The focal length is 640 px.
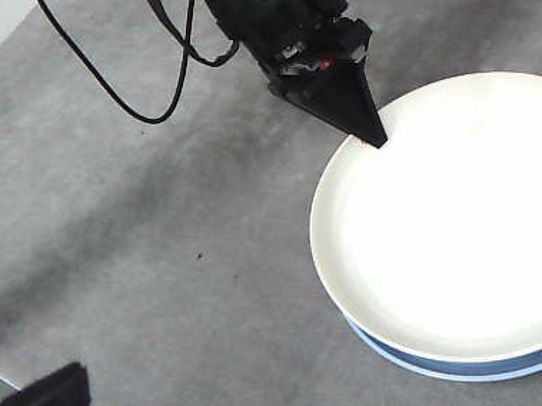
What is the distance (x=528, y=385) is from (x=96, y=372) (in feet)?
1.027

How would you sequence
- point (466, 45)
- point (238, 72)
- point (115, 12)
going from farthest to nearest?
point (115, 12) → point (238, 72) → point (466, 45)

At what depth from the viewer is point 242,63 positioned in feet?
2.094

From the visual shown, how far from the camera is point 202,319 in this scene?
484 millimetres

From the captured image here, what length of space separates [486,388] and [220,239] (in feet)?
0.787

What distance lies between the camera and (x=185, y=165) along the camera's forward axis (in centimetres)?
58.8

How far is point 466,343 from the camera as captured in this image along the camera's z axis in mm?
372

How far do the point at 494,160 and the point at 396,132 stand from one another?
0.072 m

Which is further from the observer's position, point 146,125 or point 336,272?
point 146,125

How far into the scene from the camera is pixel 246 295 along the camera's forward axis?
47.8 cm

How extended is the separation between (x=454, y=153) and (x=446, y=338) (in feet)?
0.450

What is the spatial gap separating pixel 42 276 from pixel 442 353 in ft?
1.216

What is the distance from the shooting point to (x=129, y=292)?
0.529 meters

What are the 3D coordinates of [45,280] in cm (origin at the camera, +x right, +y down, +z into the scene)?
(-19.5, 6.8, 57.8)

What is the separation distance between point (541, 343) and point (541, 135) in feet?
0.496

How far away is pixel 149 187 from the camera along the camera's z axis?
23.24 inches

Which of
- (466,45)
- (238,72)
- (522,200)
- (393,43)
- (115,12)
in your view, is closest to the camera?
(522,200)

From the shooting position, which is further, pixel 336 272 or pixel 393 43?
pixel 393 43

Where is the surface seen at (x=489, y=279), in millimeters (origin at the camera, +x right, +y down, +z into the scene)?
(136, 48, 390)

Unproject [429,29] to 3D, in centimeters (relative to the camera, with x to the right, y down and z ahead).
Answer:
(13.9, -15.3, 56.3)

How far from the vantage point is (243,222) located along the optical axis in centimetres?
52.0

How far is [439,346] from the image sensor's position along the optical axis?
14.72 inches

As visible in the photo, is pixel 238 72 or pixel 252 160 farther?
pixel 238 72
